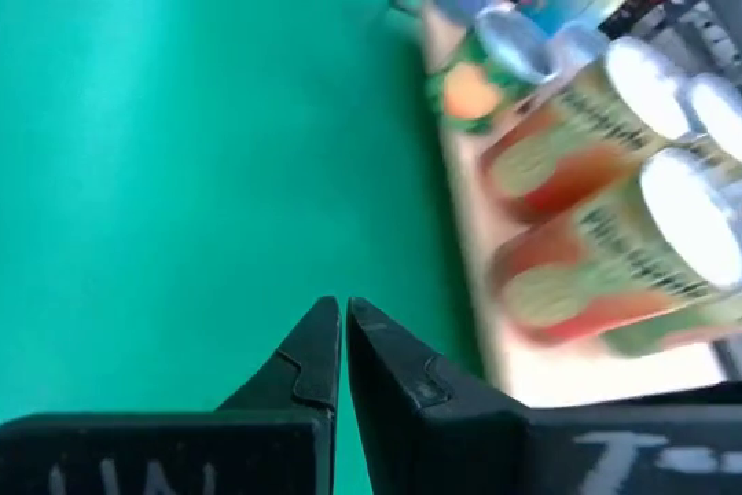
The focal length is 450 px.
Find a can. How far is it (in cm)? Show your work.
Location: (639, 255)
Opposite edges: (586, 201), (654, 315)
Span in pixels = sqrt((654 - 586)^2 + (315 - 201)^2) = 133 px
Real span ≈ 5.9 cm
Distance from the camera = focal length * real span / span in pixels = 450 * 5.9 / 133 = 20.0 cm
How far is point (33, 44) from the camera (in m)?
0.261
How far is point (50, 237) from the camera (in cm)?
21.6
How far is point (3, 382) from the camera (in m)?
0.183
